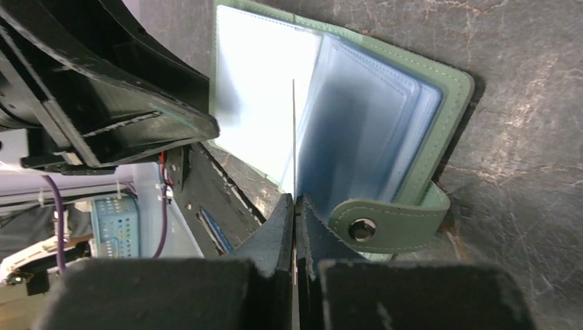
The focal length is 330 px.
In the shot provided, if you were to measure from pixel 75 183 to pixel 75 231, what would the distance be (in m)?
0.61

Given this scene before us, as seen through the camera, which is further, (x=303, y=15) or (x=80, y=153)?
(x=80, y=153)

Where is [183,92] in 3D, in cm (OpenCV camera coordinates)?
(-7.5, -5.1, 22.8)

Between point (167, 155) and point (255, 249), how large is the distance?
0.40 metres

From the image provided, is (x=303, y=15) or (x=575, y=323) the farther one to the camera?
(x=303, y=15)

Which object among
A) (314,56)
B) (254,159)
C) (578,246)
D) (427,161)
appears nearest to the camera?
(578,246)

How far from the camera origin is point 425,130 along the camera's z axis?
120 mm

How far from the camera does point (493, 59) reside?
0.10 metres

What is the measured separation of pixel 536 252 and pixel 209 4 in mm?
309

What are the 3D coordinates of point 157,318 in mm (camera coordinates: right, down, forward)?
(-13, 15, 31)

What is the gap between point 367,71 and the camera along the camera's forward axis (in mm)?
142

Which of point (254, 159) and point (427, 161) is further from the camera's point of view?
point (254, 159)

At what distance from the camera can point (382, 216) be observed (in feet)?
0.34

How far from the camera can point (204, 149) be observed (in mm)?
351

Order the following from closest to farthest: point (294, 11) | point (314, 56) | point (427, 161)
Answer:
point (427, 161) → point (314, 56) → point (294, 11)

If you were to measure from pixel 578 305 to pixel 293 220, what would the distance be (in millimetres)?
88

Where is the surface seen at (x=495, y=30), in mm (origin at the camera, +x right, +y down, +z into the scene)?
(67, -44, 104)

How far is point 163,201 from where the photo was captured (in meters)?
0.51

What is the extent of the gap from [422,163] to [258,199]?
15.5 centimetres

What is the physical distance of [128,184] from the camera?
77.7cm

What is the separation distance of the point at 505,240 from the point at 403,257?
0.134 feet

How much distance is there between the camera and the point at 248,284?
1.41 inches

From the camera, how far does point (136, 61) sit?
22.2cm
